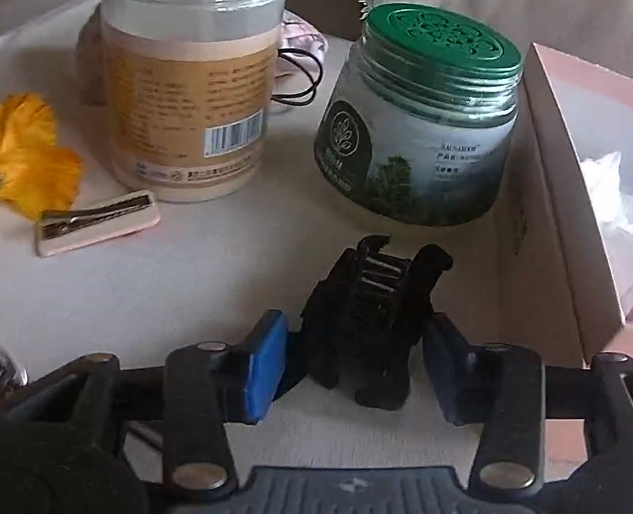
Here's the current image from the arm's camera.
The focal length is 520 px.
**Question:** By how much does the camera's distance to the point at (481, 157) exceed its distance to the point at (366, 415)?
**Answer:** 0.034 m

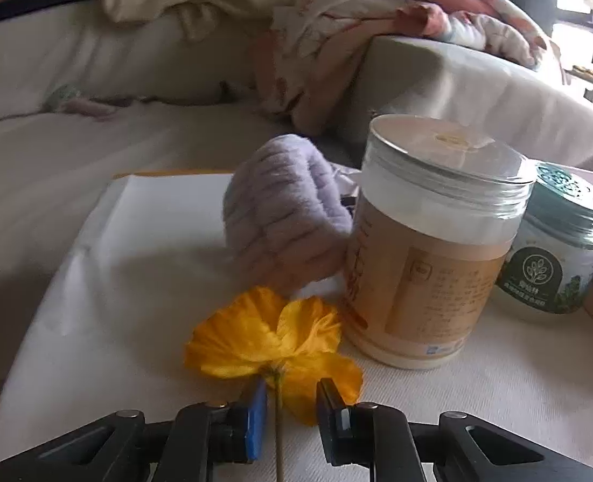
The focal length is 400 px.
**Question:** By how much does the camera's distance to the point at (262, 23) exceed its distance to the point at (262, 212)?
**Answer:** 0.570 m

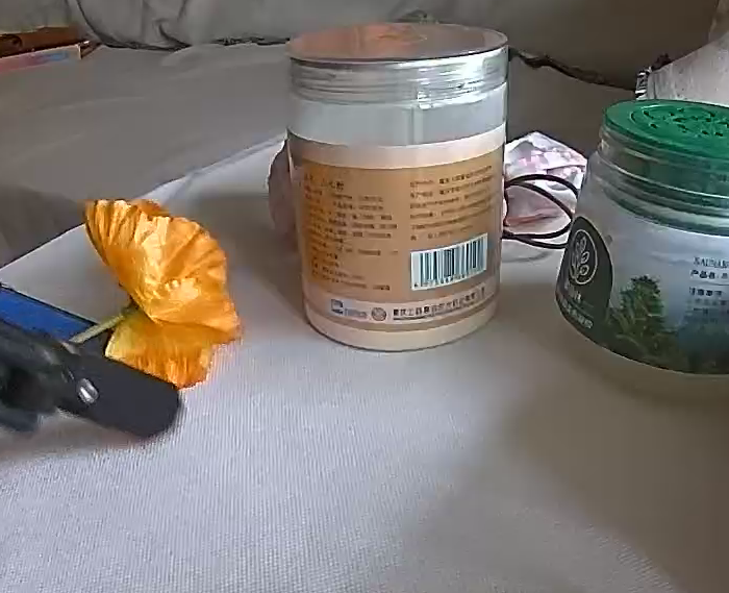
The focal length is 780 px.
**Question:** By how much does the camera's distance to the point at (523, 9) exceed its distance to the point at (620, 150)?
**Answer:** 0.783 m

